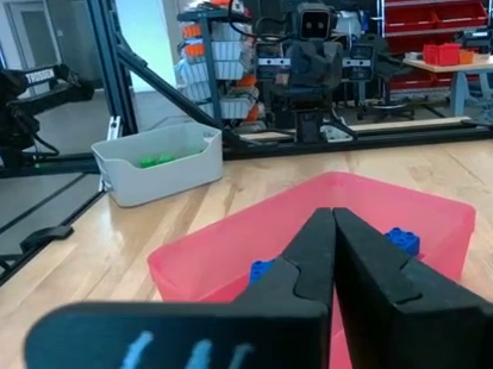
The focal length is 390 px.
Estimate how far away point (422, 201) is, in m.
0.395
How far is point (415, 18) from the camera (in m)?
4.159
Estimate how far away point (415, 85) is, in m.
4.280
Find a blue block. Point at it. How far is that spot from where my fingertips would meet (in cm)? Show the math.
Where the fingertips would meet: pixel (331, 223), depth ≈ 10.9 cm
Blue block: pixel (406, 237), depth ≈ 39.7 cm
Ahead = object depth - fingertip depth = 39.7 - 10.9 = 28.8 cm
Right of the fingertips ≈ 10.6 cm
Down from the fingertips ≈ 6.4 cm
Distance = sqrt(ahead^2 + right^2 + down^2) = sqrt(28.8^2 + 10.6^2 + 6.4^2) = 31.3 cm
